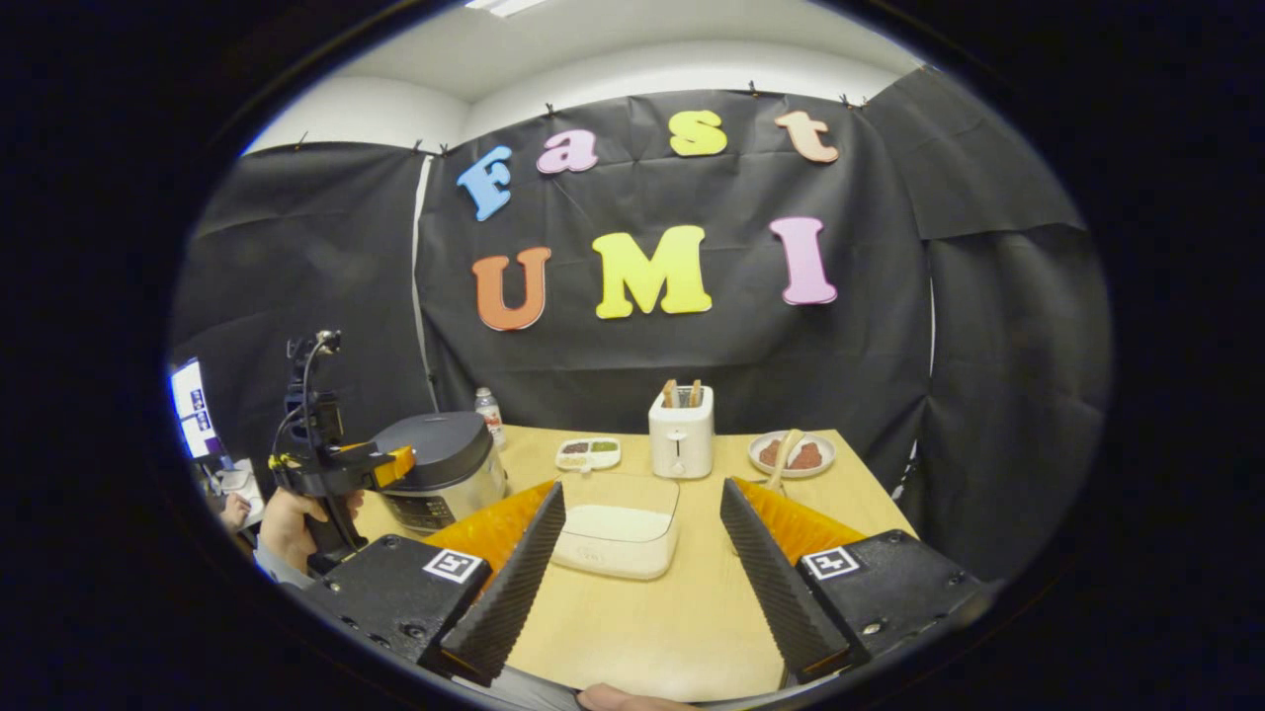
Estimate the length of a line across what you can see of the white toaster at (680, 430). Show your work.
Physical span ≈ 12.9 cm
Endpoints: (648, 430), (714, 430)
Span in pixels = 714 − 648 = 66 px
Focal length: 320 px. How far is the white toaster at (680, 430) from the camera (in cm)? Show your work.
Distance from the camera = focal length × physical span / span in pixels = 320 × 12.9 / 66 = 62.5 cm
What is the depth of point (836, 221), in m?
0.748
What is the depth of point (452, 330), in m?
1.051
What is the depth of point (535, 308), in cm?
101.9
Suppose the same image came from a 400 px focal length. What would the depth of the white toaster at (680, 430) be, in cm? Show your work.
Distance from the camera = focal length × physical span / span in pixels = 400 × 12.9 / 66 = 78.2 cm
